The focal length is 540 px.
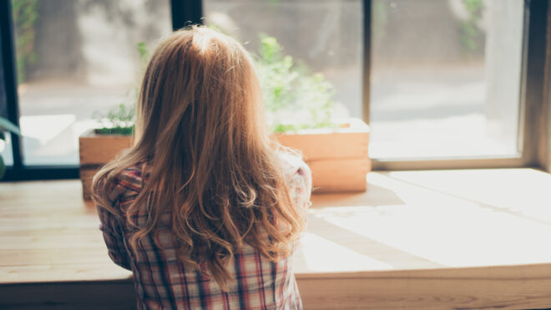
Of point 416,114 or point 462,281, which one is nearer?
point 462,281

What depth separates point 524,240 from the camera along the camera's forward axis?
5.58ft

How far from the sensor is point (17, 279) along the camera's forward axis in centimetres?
149

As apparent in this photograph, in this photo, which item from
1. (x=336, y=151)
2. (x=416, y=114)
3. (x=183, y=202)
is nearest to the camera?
(x=183, y=202)

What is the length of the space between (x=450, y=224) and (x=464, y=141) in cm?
97

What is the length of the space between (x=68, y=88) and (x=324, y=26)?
3.99ft

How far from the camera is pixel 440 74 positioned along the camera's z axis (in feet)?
8.52

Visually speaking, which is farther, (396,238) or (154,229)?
(396,238)

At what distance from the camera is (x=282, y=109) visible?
233cm

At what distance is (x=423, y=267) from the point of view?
1.51m

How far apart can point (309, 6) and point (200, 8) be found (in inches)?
19.2

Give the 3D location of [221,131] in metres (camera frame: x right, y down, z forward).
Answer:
(-0.11, -0.05, 1.08)

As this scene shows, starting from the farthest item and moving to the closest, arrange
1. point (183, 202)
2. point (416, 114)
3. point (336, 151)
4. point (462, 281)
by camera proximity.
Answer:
1. point (416, 114)
2. point (336, 151)
3. point (462, 281)
4. point (183, 202)

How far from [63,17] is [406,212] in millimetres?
1717

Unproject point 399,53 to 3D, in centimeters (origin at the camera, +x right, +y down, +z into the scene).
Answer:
(58, -48, 256)

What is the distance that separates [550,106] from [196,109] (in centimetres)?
200

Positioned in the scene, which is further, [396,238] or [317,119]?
[317,119]

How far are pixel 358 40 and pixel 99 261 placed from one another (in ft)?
5.06

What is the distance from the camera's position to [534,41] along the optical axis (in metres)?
2.50

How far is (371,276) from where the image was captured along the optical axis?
4.94ft

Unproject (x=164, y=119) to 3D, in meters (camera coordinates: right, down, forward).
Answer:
(-0.22, -0.07, 1.08)

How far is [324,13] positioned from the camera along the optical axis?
2479mm

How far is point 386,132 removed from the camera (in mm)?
2645
